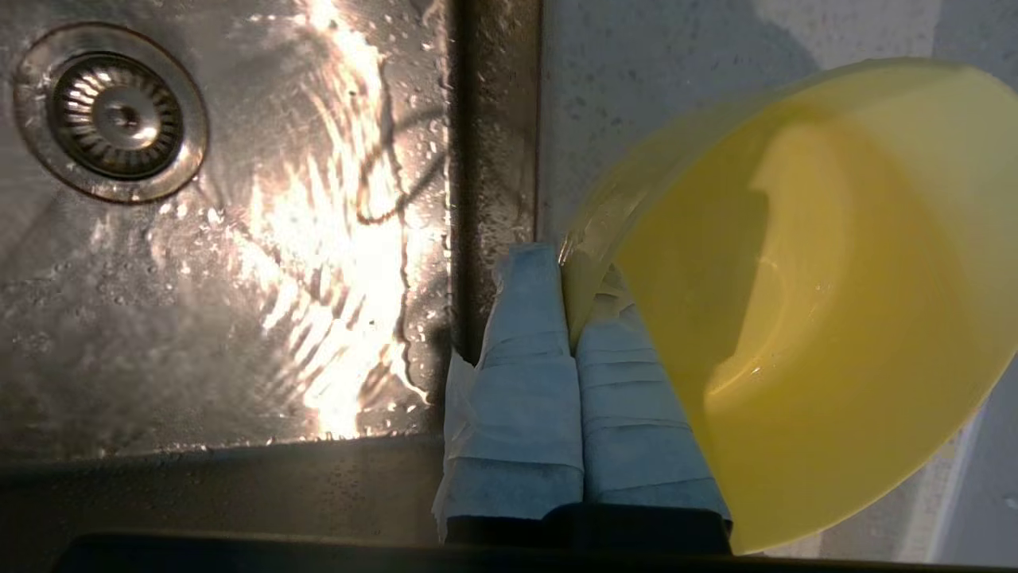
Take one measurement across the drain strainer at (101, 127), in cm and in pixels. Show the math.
Actual size ≈ 12.0 cm
Opposite edges: (65, 182), (156, 46)
Apparent size = √((156 − 65)² + (182 − 46)²) = 164 px
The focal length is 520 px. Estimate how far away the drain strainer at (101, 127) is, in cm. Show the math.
Depth = focal length × actual size ÷ apparent size = 520 × 12.0 ÷ 164 = 38.0 cm
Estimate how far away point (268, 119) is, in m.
0.388
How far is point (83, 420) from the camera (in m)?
0.410
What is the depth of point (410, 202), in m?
0.420
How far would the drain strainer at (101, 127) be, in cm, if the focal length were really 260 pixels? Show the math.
Depth = focal length × actual size ÷ apparent size = 260 × 12.0 ÷ 164 = 19.0 cm
